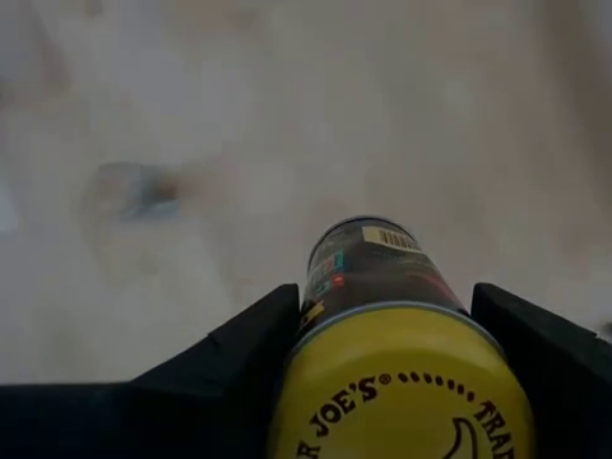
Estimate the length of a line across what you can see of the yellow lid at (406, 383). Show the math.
Actual span ≈ 3.9 cm
Endpoints: (283, 383), (517, 383)
Span in pixels = 517 - 283 = 234 px
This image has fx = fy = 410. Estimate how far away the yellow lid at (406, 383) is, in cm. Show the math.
Depth = focal length × actual span / span in pixels = 410 × 3.9 / 234 = 6.8 cm
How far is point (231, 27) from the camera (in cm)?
32.2
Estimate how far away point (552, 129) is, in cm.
33.2
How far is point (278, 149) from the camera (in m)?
0.327
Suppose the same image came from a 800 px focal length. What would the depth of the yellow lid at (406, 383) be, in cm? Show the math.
Depth = focal length × actual span / span in pixels = 800 × 3.9 / 234 = 13.3 cm
